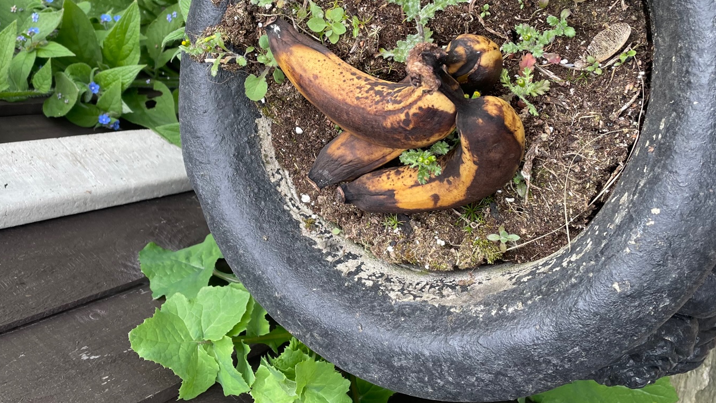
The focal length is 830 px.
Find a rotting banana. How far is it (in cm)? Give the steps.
Pixel: (366, 92)
Opposite edges: (270, 49), (453, 126)
Apparent size = √((453 - 270)² + (126 - 49)²) = 199 px
Real size ≈ 16.0 cm
Depth = focal length × real size / apparent size = 830 × 16.0 / 199 = 66.7 cm
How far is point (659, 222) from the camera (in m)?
0.570
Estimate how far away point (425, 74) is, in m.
0.640
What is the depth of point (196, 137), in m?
0.770
